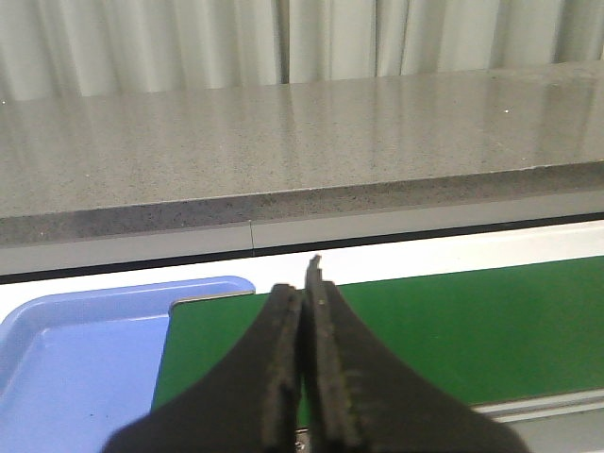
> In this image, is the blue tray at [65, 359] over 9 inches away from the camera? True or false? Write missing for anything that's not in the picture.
True.
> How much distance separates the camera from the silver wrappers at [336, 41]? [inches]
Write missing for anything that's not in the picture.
missing
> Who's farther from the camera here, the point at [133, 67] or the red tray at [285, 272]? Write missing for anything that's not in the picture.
missing
